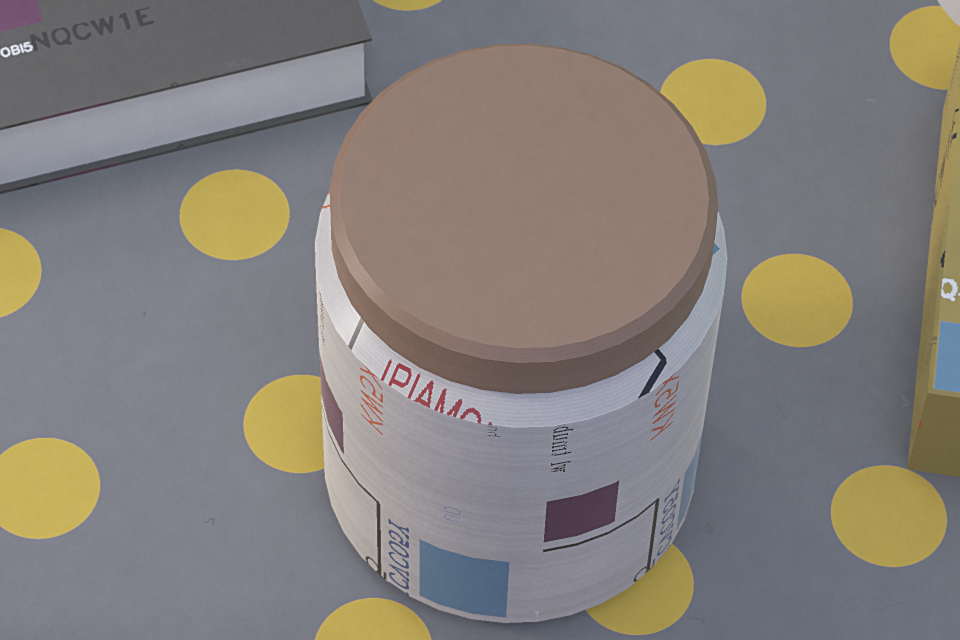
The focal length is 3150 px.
1. Find the distance between the surface at x=20, y=637 and the jar at x=517, y=329.
approximately 148 millimetres
2. How far apart, point to point, are the surface at x=143, y=588 and the surface at x=246, y=400?
approximately 51 millimetres
3. Could you estimate how far the surface at x=143, y=588 is from the camera?
approximately 675 millimetres
4. Nearer to camera: the jar at x=517, y=329, or the surface at x=342, y=26?
the jar at x=517, y=329
5. From where this photo was taken, how far away is the surface at x=553, y=496?
approximately 621 millimetres
6. How far apart are the surface at x=30, y=421 and the surface at x=553, y=496 in real space, point to point?
approximately 137 millimetres
7. Estimate depth: the surface at x=246, y=400.
approximately 701 millimetres
